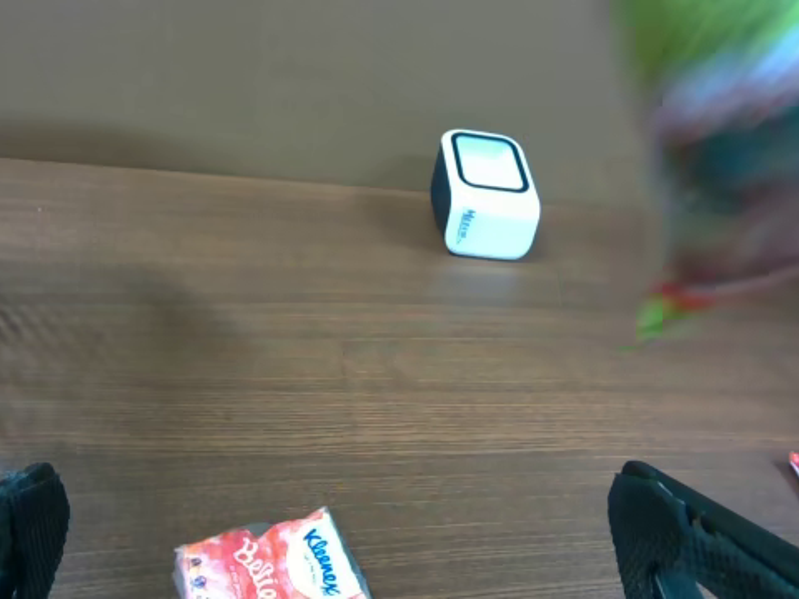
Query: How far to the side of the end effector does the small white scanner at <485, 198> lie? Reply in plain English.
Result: Something like 13 centimeters right.
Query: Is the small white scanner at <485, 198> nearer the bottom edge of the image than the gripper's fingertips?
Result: No.
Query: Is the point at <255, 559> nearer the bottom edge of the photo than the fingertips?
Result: Yes.
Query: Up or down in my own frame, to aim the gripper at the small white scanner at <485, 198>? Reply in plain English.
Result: Move the gripper down.
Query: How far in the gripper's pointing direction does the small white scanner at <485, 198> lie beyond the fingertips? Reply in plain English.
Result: Close to 42 centimeters.
